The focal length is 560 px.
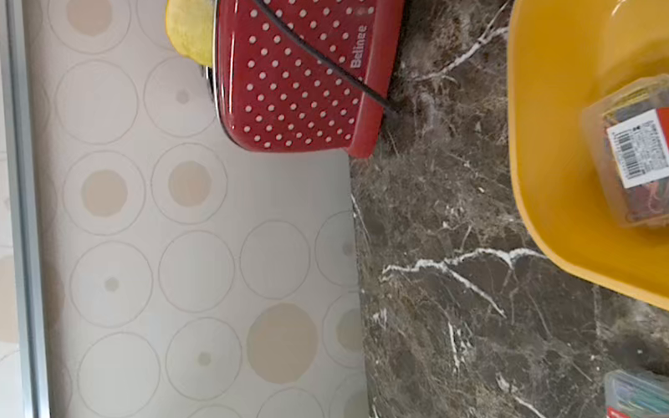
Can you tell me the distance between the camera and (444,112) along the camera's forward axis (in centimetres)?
52.9

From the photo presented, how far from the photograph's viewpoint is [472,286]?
1.721ft

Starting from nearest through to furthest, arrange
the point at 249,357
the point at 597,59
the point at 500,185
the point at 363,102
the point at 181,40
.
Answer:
the point at 597,59
the point at 500,185
the point at 181,40
the point at 363,102
the point at 249,357

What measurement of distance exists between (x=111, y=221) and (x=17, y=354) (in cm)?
18.7

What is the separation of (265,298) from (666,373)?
1.749ft

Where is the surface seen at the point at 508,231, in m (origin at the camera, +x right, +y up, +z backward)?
(0.136, -0.014, -0.469)

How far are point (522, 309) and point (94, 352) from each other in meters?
0.537

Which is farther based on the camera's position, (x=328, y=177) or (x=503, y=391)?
(x=328, y=177)

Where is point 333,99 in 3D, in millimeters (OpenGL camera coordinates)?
(-3, 110, -589)

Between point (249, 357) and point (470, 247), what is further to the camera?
point (249, 357)

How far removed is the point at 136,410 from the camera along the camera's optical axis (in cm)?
75.2

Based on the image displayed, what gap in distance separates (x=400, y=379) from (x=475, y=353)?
0.177m

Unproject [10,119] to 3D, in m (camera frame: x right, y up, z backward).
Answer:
(-0.396, 0.102, -0.640)

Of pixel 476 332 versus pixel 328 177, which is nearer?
pixel 476 332

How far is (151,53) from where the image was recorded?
0.722m

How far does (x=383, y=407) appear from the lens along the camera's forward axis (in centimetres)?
75.0

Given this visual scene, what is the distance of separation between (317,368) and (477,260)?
0.398 metres

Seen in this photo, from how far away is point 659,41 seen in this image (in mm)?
319

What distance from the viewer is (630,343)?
1.238 feet

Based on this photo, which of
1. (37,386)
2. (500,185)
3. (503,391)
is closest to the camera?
(500,185)

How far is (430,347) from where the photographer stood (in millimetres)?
612

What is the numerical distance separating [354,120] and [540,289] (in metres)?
0.261

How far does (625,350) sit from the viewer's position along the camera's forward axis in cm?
38.2
